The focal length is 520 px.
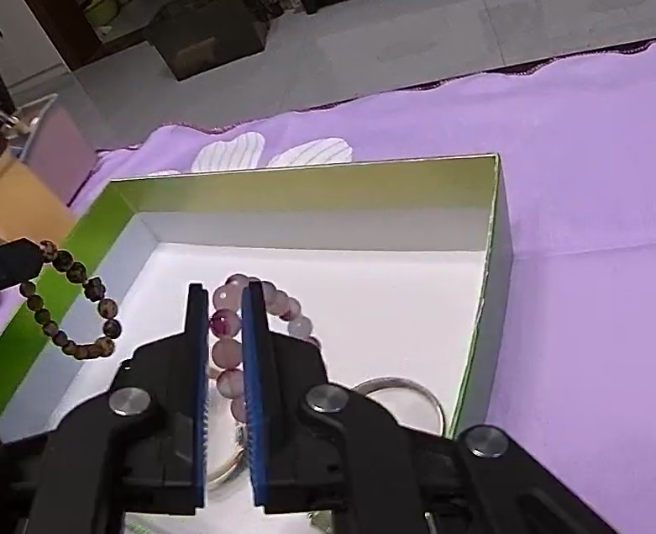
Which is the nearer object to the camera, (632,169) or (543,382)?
(543,382)

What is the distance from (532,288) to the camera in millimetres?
272

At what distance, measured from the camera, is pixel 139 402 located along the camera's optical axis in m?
0.078

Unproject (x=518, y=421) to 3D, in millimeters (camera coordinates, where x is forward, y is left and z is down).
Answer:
(230, -93, 76)

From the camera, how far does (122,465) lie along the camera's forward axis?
2.77 inches

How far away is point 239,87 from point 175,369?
1578mm

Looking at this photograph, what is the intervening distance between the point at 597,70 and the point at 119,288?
0.414 metres

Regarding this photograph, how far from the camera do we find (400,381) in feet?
0.837

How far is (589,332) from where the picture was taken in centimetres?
24.2

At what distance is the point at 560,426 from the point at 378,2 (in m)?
1.669

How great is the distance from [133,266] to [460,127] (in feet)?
0.897

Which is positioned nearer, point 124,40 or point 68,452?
point 68,452

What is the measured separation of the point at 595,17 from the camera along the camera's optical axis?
1.136 metres

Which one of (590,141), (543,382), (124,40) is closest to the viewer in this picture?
(543,382)

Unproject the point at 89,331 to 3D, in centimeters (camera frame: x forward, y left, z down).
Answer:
(34.7, 17.0, 5.2)

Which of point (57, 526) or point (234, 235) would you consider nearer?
point (57, 526)

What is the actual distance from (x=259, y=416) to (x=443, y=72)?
1.272 metres

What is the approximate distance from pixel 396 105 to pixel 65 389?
0.345 metres

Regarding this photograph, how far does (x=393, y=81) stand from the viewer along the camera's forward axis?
1271mm

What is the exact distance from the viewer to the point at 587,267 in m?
0.264

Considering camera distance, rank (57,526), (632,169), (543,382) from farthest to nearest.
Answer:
(632,169) > (543,382) > (57,526)

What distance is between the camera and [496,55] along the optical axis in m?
1.189

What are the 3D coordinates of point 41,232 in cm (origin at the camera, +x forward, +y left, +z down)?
(40.4, 24.9, -2.3)
